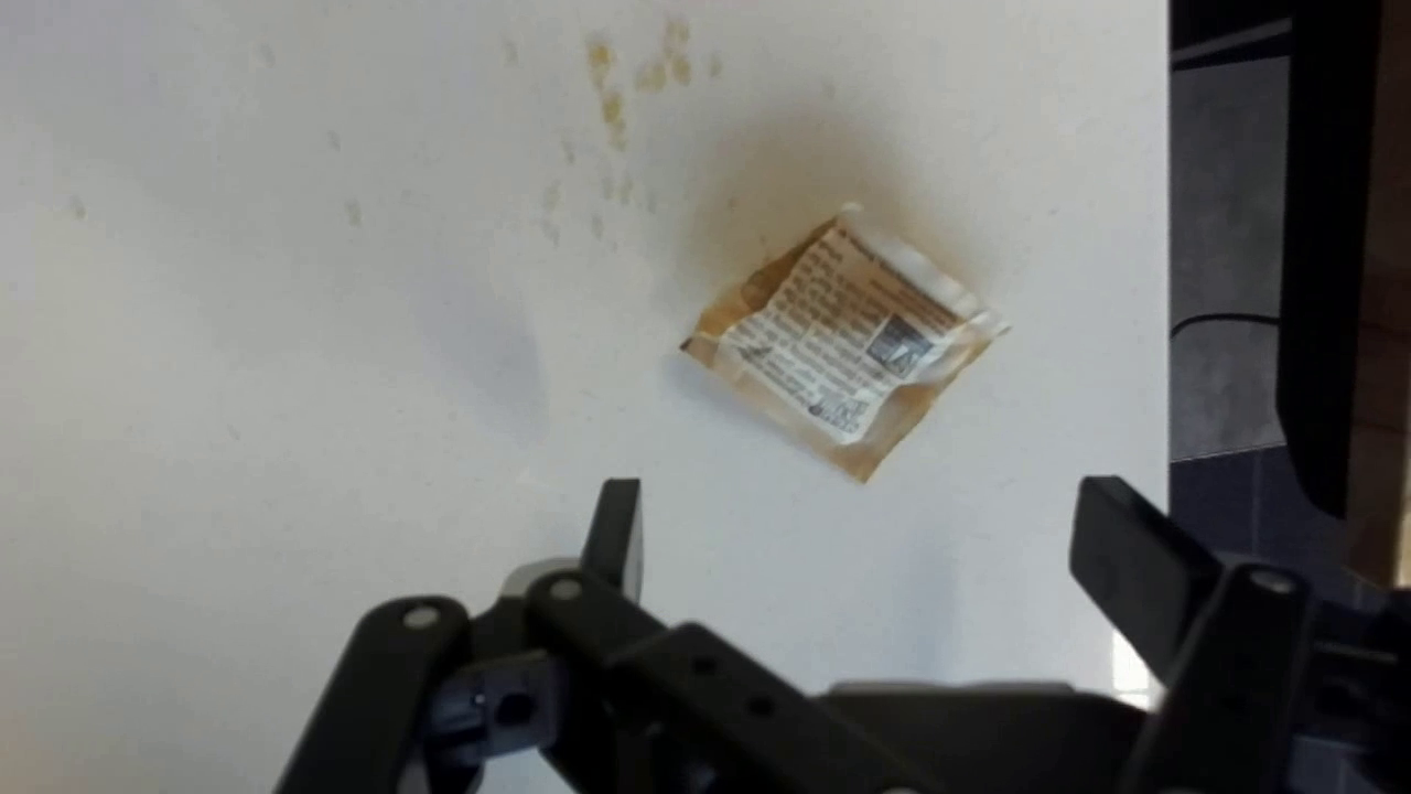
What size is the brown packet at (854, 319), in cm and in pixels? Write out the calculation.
Physical size ~ 4.7 cm
Opposite edges: (775, 420), (912, 248)
Apparent size = sqrt((912 - 775)**2 + (420 - 248)**2) = 220 px
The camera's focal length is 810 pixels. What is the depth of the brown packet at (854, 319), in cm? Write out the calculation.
Depth = focal length * physical size / apparent size = 810 * 4.7 / 220 = 17.3 cm
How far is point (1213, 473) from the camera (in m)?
1.076
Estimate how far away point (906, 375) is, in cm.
18.1
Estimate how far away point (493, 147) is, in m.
0.170
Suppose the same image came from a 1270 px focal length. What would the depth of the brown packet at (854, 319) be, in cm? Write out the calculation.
Depth = focal length * physical size / apparent size = 1270 * 4.7 / 220 = 27.1 cm
